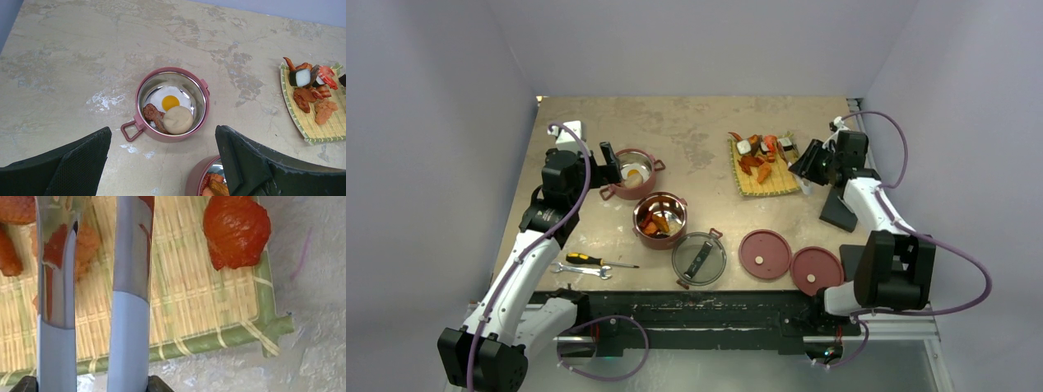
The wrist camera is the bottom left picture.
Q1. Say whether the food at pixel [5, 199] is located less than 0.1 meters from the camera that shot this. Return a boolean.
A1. False

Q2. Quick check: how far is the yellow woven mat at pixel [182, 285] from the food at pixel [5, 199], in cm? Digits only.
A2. 13.1

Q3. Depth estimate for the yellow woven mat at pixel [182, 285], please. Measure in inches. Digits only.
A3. 9.7

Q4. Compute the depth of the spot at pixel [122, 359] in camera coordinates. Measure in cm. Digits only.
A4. 12.4

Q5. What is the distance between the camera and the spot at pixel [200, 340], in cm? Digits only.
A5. 23.6

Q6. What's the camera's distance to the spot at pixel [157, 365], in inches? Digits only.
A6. 10.3

